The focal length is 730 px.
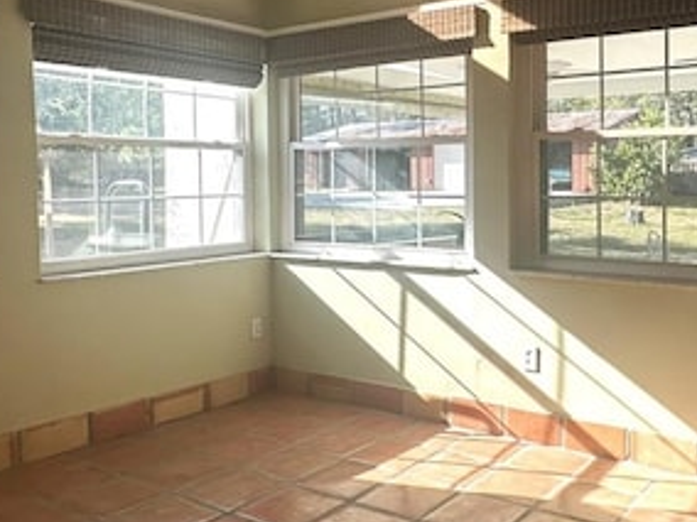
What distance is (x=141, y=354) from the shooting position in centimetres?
402

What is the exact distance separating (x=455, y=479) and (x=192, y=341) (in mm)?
1702

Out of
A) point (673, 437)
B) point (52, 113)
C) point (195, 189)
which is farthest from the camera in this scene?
point (195, 189)

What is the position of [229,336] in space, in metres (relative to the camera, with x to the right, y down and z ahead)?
(-0.63, 0.40, 4.40)

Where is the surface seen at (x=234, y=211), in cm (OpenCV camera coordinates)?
(-64, -31, 452)

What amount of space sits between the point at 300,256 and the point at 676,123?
7.46ft

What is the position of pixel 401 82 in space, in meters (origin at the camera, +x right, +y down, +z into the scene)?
(0.30, -0.99, 3.92)

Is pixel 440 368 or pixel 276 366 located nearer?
pixel 440 368

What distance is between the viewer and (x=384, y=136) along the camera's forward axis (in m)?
4.05

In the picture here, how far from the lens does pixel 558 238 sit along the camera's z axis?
351cm

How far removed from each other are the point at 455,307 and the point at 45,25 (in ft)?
7.57

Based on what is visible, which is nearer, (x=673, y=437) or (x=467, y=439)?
(x=673, y=437)

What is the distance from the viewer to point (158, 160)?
13.5 ft

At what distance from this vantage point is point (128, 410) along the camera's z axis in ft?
13.1

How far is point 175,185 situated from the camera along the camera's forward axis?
4200 millimetres

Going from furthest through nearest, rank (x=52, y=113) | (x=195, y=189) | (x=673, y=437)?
(x=195, y=189) > (x=52, y=113) > (x=673, y=437)

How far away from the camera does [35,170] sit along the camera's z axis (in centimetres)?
354

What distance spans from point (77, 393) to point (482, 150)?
2.23 metres

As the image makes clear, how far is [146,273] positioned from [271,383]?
1079 millimetres

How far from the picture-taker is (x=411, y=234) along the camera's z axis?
403 centimetres

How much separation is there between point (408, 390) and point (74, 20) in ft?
8.00

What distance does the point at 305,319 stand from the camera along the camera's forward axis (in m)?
4.42
